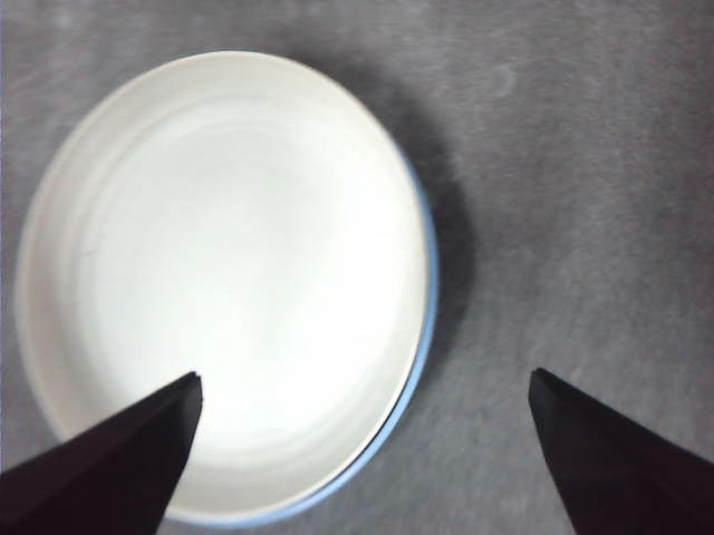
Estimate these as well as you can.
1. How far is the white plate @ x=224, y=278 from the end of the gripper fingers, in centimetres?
15.1
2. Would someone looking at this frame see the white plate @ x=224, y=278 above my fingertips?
yes
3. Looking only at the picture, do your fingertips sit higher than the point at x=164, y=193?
no
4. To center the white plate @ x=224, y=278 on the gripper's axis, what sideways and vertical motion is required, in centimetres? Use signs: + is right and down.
[-7.2, 2.5]
